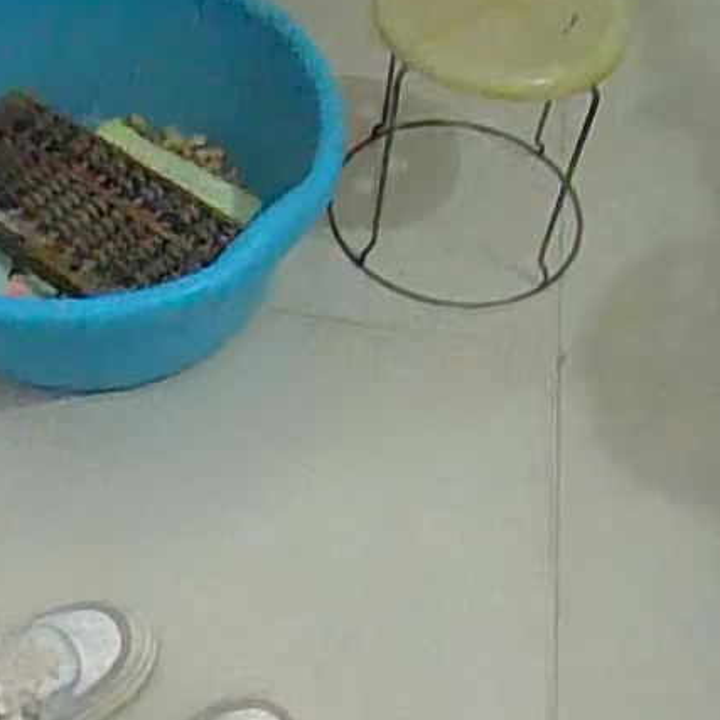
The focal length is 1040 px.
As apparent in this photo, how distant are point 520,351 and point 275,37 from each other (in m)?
0.405

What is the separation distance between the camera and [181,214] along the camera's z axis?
41.23 inches

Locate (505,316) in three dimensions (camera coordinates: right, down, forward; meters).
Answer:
(0.148, -0.045, 1.078)

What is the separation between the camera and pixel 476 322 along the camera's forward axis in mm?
1073

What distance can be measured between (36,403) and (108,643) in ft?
0.970

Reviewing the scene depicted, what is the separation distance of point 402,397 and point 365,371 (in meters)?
0.045

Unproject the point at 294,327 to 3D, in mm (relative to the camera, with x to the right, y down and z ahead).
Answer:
(-67, -32, 1056)

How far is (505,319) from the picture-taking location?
1075 mm

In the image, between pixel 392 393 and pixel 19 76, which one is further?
pixel 19 76

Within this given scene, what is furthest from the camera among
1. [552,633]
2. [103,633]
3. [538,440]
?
[538,440]

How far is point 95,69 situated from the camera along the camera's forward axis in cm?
113.8

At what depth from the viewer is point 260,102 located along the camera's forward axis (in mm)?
1157

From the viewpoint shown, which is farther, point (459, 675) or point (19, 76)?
point (19, 76)

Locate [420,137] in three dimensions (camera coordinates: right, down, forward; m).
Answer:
(0.069, -0.254, 1.200)

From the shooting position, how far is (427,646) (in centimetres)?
85.9

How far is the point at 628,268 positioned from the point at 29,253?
0.622 meters

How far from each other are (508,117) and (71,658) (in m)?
0.771

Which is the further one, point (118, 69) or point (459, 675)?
point (118, 69)

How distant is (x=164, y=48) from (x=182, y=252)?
0.231 m

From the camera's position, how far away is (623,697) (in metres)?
0.841

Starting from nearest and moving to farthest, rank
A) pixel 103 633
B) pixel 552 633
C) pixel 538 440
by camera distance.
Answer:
pixel 103 633 → pixel 552 633 → pixel 538 440

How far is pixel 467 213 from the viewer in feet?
3.682

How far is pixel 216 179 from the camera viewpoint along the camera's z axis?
43.64 inches
